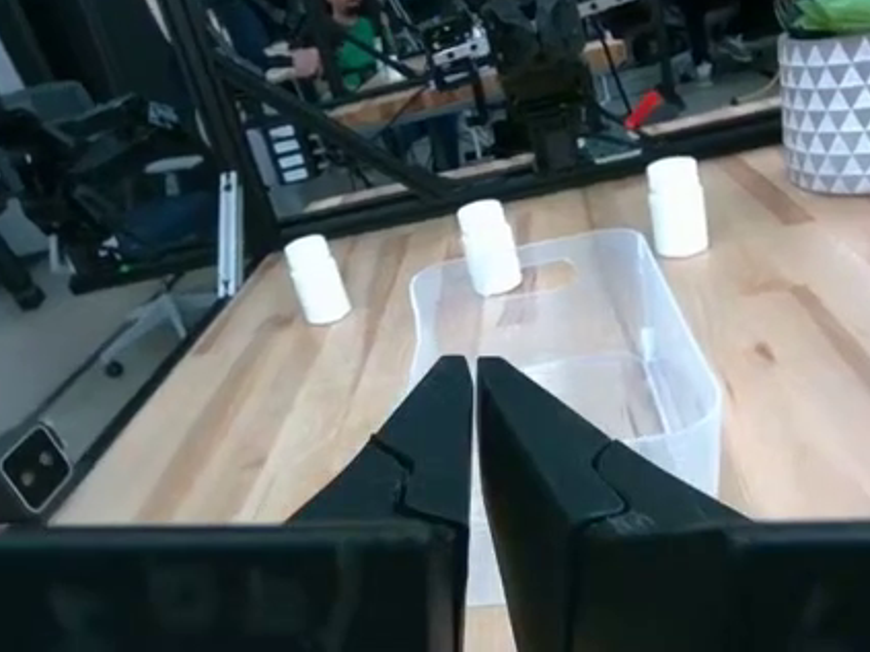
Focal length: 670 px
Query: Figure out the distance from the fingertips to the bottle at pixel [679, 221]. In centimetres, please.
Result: 44.8 centimetres
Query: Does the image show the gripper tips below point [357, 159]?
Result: yes
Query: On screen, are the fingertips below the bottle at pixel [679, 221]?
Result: yes
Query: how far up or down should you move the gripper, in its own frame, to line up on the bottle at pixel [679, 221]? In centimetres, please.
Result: down 8.1 centimetres
